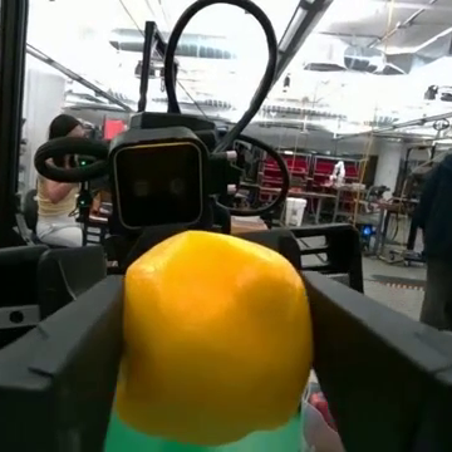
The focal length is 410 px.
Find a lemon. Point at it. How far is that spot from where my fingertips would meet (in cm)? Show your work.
Where the fingertips would meet: at (205, 294), depth ≈ 10.9 cm
Lemon: at (219, 333), depth ≈ 8.6 cm
Ahead = object depth - fingertip depth = 8.6 - 10.9 = -2.3 cm
Right of the fingertips ≈ 0.1 cm
Down from the fingertips ≈ 0.4 cm
Total distance = sqrt(ahead^2 + right^2 + down^2) = sqrt((-2.3)^2 + 0.1^2 + 0.4^2) = 2.3 cm
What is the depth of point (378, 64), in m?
4.665
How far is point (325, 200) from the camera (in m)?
5.181
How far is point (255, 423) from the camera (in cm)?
8.8
